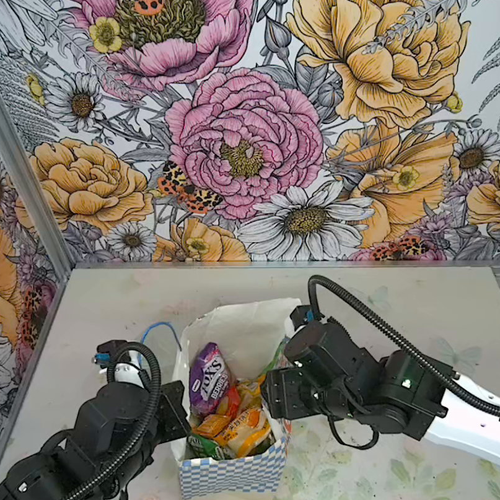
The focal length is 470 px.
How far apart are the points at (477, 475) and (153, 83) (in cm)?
97.7
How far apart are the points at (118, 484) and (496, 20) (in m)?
0.956
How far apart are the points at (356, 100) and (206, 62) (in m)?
0.301
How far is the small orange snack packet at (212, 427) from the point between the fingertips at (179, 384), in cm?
15.3
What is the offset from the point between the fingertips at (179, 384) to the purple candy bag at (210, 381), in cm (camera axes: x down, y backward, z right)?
2.6, -19.4, 1.9
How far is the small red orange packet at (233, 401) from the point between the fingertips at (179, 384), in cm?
16.8
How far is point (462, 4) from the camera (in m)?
0.822
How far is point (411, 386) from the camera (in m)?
0.474
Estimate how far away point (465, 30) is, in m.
0.849
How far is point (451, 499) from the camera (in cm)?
86.2
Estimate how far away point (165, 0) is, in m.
0.806
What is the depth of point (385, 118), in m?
0.970
